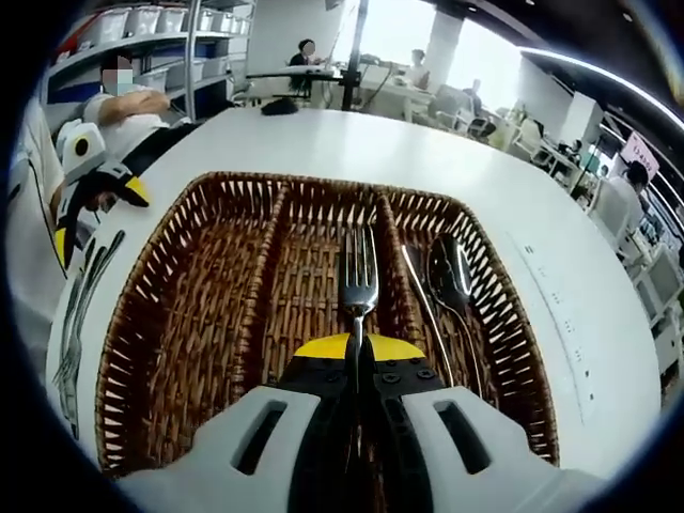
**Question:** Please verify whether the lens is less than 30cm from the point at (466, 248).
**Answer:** yes

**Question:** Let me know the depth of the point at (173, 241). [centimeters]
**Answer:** 13.5

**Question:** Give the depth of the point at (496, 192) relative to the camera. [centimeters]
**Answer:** 35.7

